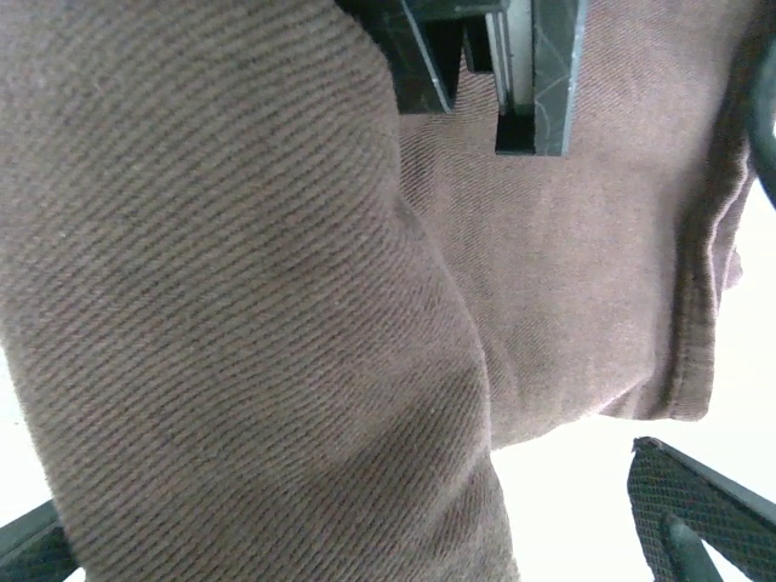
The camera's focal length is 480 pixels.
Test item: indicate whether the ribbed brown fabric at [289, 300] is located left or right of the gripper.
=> Easy: left.
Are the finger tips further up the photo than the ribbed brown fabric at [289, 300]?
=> No.
